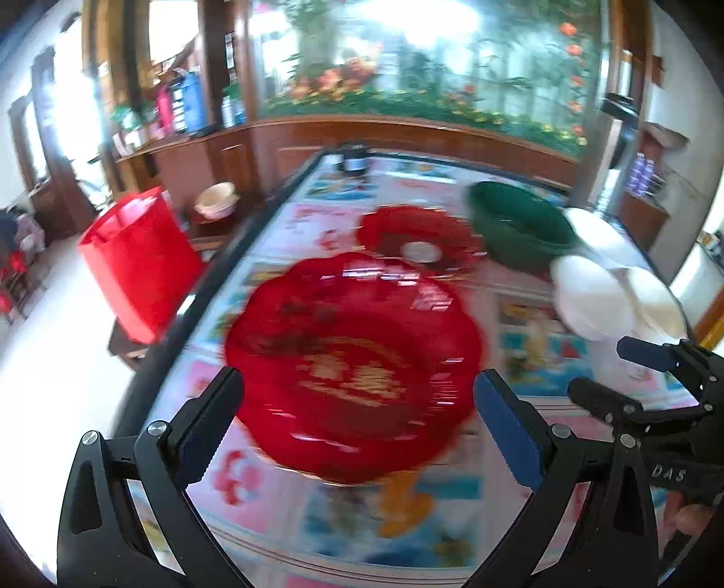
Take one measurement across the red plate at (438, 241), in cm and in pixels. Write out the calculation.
True span ≈ 15.2 cm
Edges: (363, 215), (476, 257)
Apparent span = √((476 − 363)² + (257 − 215)²) = 121 px
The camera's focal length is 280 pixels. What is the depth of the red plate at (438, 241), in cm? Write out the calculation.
Depth = focal length × true span ÷ apparent span = 280 × 15.2 ÷ 121 = 35.2 cm
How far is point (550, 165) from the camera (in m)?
1.009
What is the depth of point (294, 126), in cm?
111.8
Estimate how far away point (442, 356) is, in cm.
21.9
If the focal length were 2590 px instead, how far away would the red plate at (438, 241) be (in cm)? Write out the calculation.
Depth = focal length × true span ÷ apparent span = 2590 × 15.2 ÷ 121 = 325.4 cm
